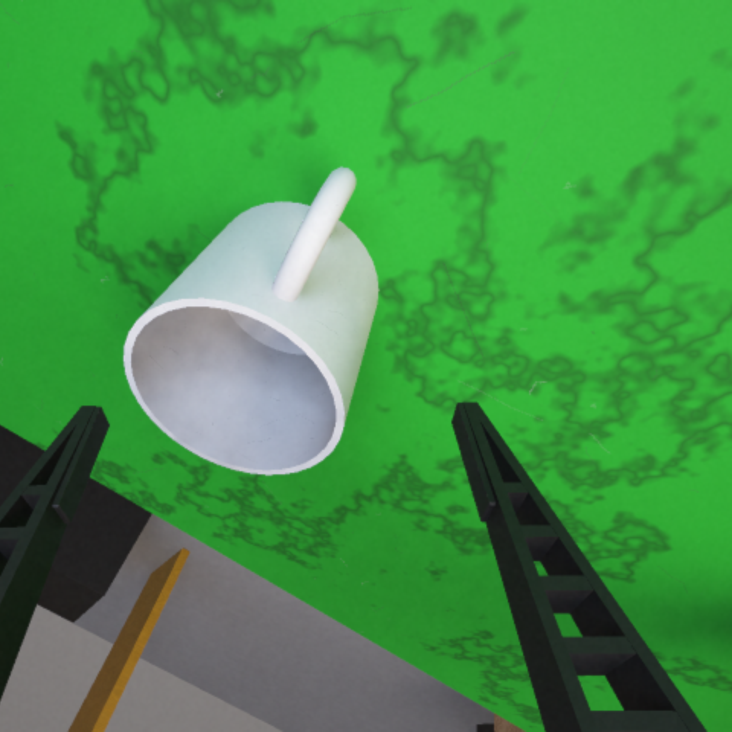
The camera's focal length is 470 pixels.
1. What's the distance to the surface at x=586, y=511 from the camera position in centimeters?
29.0 centimeters
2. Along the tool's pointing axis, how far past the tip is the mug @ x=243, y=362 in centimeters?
9.3 centimeters
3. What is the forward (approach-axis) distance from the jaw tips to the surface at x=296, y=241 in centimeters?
3.9 centimeters
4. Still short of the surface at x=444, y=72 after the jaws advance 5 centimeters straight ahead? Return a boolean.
true
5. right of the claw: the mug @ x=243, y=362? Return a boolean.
false
